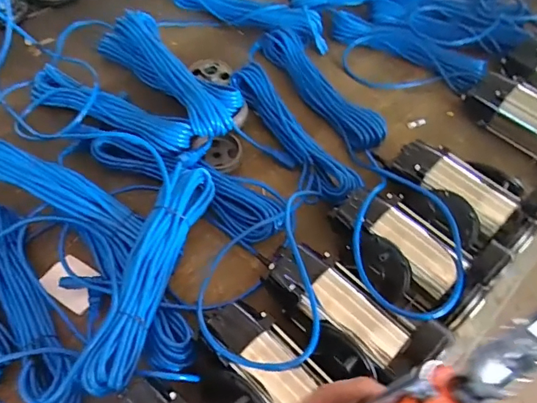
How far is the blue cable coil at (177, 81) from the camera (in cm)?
87.5
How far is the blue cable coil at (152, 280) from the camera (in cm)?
61.8
